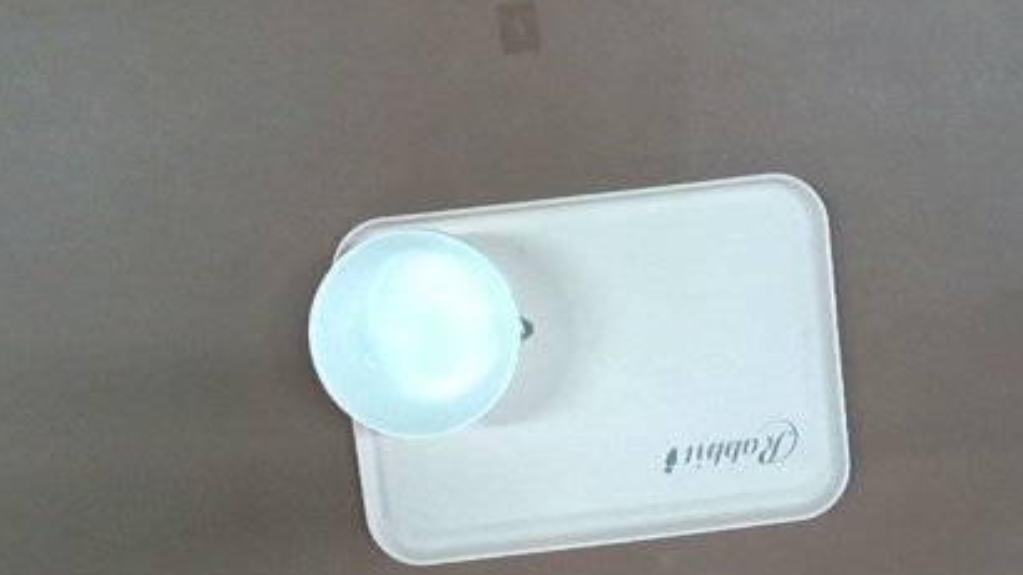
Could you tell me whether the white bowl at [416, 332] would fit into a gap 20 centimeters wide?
Yep
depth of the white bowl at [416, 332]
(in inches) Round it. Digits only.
23
